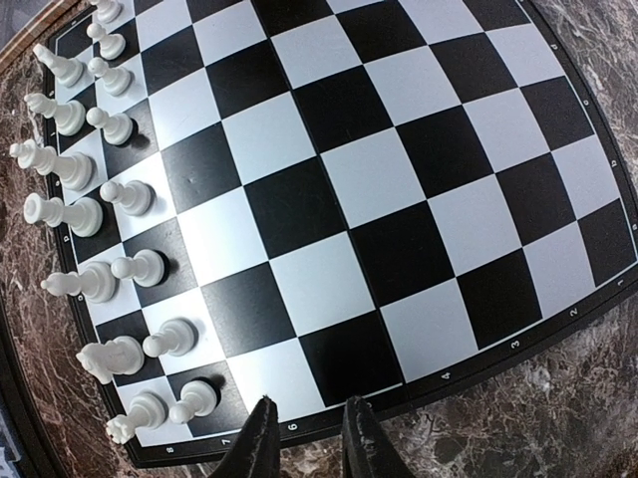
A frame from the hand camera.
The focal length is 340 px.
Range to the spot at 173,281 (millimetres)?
About 135 millimetres
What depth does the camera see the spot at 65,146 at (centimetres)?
About 14.8 centimetres
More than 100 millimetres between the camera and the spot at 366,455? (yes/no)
No
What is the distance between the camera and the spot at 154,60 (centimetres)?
About 14.4 centimetres
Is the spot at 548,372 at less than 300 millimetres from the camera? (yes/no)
Yes
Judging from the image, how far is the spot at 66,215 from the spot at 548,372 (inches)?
About 9.1 inches
